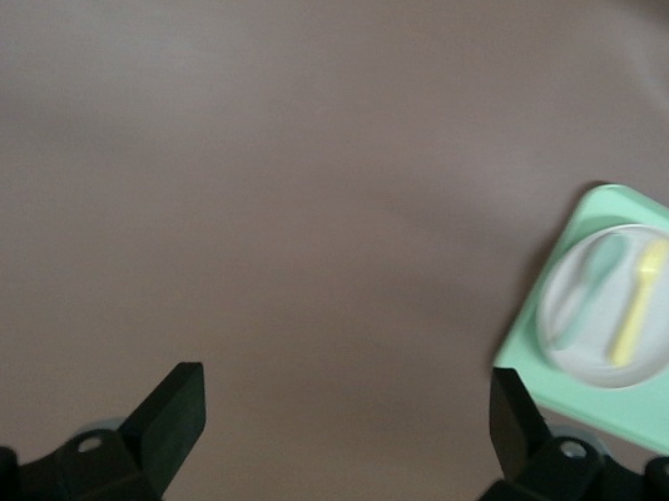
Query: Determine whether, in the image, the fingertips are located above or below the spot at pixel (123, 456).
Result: above
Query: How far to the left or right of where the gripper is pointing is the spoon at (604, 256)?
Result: 25.7 cm right
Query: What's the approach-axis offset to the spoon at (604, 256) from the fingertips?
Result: 36.5 cm
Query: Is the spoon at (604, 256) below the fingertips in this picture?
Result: no
